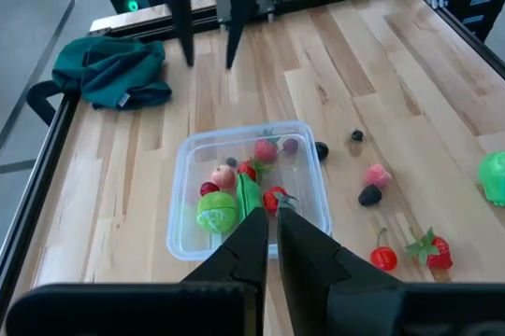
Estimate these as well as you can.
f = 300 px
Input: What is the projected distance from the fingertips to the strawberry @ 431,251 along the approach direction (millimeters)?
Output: approximately 171 millimeters
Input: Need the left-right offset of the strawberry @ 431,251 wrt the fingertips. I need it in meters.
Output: right: 0.180 meters
